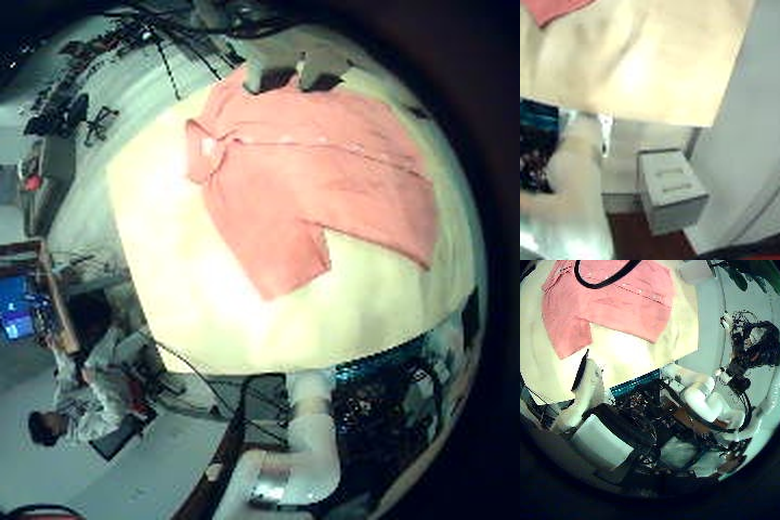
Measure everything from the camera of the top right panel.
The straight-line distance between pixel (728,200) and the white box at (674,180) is 40.5 centimeters.
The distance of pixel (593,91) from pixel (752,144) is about 83.4 centimeters.
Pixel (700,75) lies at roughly 34.3 centimeters from the camera.
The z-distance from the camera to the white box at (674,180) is 113.5 centimeters.
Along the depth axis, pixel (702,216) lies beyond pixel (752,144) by 48.1 centimeters.
